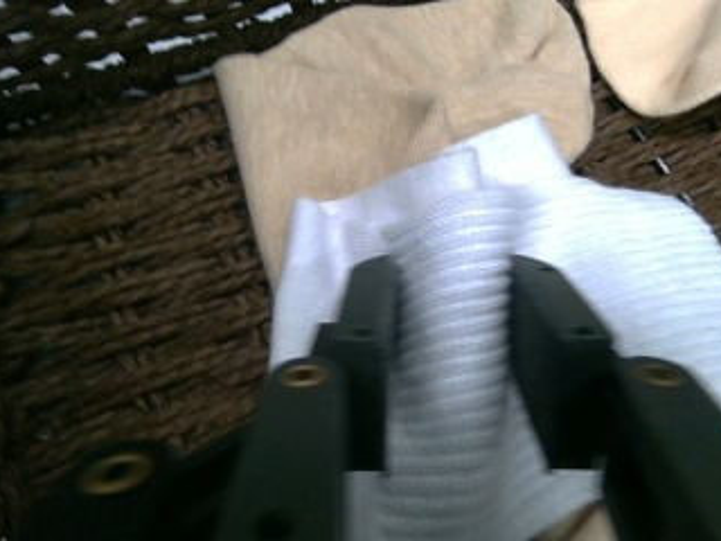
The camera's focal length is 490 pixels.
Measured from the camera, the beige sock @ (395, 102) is 12.7cm away.
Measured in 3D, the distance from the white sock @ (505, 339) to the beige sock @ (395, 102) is 7.1cm.
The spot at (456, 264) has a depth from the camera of 9.2cm.
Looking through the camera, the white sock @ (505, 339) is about 8.9cm away.
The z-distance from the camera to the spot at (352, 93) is 12.9cm.
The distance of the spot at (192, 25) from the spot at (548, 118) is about 10.5cm.
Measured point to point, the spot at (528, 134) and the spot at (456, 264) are 5.5cm apart.
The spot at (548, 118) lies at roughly 13.2cm from the camera.
